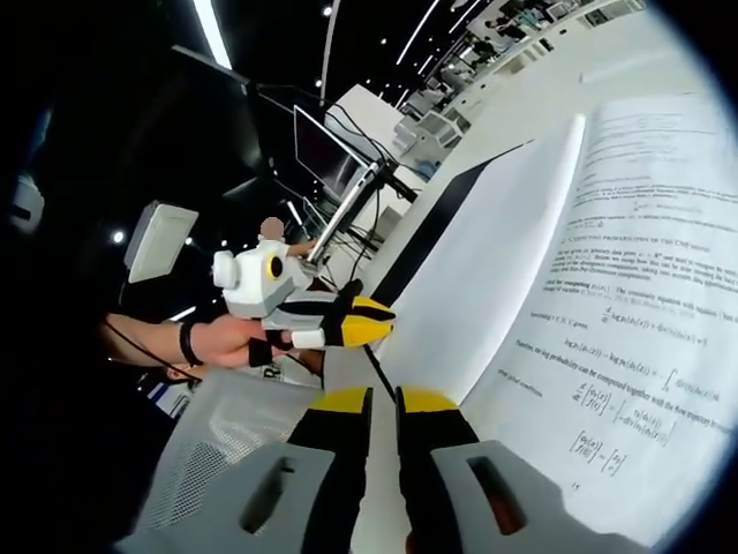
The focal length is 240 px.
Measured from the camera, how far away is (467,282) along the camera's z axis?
0.593 feet

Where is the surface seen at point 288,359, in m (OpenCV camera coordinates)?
(-0.288, 0.247, 0.717)

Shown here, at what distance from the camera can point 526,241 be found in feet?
0.458

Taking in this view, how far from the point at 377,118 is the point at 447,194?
14.681ft

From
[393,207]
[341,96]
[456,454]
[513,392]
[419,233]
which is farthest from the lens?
[341,96]

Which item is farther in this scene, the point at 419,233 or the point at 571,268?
the point at 419,233

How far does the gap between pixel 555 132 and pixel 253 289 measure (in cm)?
35.7

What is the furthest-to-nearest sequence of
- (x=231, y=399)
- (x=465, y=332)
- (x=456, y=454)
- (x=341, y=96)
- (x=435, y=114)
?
(x=341, y=96) → (x=435, y=114) → (x=231, y=399) → (x=465, y=332) → (x=456, y=454)

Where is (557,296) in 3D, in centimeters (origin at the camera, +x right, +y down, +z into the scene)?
(8.7, 0.7, 9.5)

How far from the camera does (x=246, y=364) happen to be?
261 mm

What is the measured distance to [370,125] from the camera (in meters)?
3.775

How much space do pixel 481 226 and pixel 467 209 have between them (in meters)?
0.066

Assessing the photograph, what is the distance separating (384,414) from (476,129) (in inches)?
26.01

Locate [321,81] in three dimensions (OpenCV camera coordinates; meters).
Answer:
(-0.934, -3.261, 2.859)

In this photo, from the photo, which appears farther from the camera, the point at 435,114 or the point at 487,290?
the point at 435,114

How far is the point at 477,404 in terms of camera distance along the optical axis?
10.1cm

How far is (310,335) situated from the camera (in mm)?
225

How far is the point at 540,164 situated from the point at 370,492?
299mm

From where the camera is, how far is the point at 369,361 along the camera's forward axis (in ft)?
0.833

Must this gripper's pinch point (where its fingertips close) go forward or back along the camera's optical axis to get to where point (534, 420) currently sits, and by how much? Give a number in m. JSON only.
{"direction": "back", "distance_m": 0.056}

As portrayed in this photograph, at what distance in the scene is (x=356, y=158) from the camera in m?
0.489

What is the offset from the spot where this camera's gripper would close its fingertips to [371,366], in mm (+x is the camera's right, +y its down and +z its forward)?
(-11, 25, 116)

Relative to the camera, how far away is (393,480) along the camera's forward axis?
0.113m

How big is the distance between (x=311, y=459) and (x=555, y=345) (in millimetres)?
101

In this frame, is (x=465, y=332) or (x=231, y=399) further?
(x=231, y=399)

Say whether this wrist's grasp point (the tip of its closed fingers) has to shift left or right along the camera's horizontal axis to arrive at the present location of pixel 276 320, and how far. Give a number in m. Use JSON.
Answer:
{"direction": "left", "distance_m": 0.109}

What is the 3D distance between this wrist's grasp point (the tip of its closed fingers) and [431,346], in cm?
5.7
